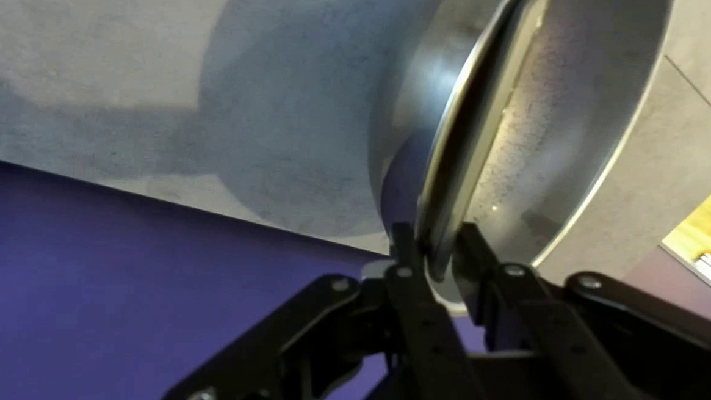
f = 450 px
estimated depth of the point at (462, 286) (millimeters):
159
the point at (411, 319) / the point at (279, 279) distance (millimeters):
198
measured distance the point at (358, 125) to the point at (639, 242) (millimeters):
375
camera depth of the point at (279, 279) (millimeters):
284
